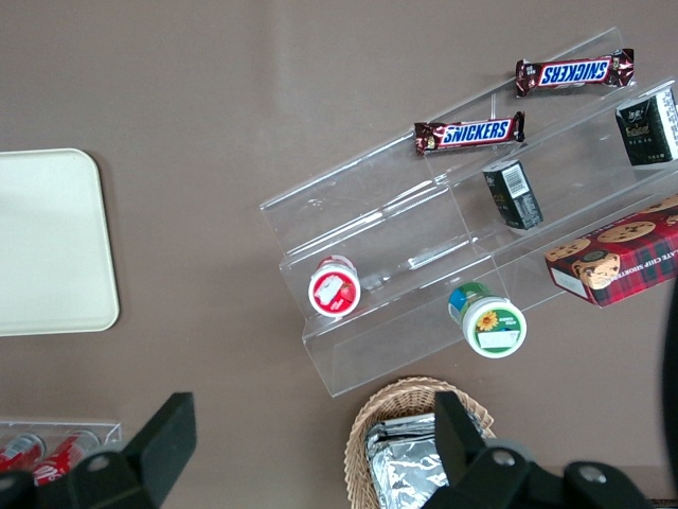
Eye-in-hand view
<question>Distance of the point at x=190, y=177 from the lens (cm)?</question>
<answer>roughly 56.8 cm</answer>
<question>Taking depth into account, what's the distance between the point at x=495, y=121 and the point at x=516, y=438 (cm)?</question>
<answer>roughly 46.2 cm</answer>
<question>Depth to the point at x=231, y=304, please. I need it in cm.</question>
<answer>roughly 60.0 cm</answer>
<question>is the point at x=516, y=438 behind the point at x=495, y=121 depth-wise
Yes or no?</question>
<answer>yes</answer>
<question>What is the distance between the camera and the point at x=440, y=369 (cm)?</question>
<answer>roughly 61.6 cm</answer>
